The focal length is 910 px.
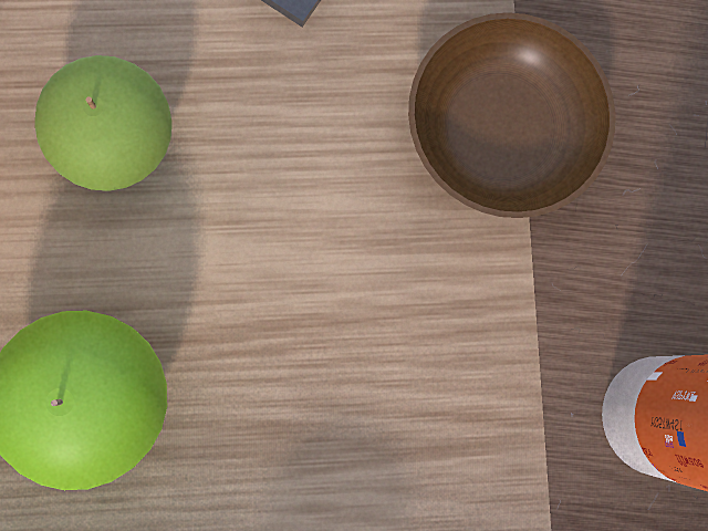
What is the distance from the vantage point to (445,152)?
0.46 metres

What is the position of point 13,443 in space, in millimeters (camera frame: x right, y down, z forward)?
(-139, 73, 366)

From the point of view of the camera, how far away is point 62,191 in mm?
444

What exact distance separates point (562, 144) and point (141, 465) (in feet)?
0.87

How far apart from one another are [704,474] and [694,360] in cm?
5.5

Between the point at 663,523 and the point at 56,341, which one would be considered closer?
the point at 56,341

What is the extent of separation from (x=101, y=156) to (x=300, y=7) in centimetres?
13.3

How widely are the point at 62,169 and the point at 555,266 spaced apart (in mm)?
247

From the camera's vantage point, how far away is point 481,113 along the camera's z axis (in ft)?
1.53

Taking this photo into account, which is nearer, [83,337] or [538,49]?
[83,337]

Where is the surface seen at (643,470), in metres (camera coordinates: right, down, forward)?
(0.140, 0.099, 0.444)

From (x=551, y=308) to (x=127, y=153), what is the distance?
223 mm

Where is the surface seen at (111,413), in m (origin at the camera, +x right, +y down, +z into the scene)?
(-0.100, 0.061, 0.369)

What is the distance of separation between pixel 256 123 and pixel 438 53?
0.319 feet

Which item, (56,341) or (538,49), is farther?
(538,49)

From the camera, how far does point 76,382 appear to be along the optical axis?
1.199ft

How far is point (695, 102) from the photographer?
0.48 meters

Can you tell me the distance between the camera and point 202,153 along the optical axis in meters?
0.45

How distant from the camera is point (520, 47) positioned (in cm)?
46.3

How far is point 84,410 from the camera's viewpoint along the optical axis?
36.5cm

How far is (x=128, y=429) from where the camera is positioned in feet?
1.23
